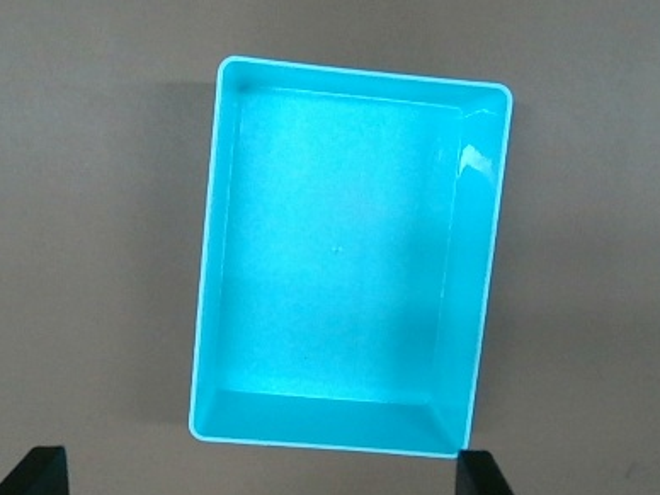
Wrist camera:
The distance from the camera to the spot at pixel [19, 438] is 25 in.
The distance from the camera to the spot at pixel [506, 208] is 26 in.
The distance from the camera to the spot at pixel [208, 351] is 24 in.
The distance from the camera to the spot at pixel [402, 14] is 25 in.
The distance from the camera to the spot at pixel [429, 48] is 25 in.
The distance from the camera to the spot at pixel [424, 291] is 26 in.
